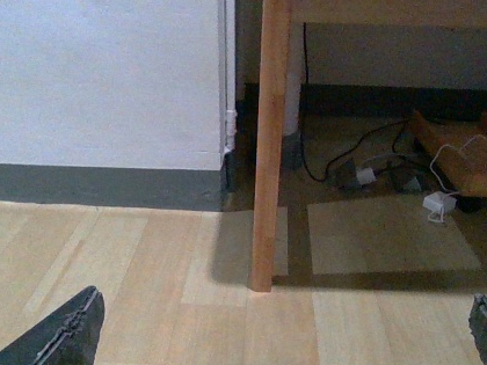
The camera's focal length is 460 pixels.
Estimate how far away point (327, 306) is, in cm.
84.4
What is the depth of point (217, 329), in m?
0.79
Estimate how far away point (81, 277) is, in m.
0.90
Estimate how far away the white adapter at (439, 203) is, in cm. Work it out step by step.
Real size ~ 6.9 cm
Opposite edges: (425, 197), (452, 209)
Size in pixels = sqrt((452 - 425)**2 + (209 - 197)**2) = 30 px
Depth = focal length * real size / size in pixels = 460 * 6.9 / 30 = 105.8 cm
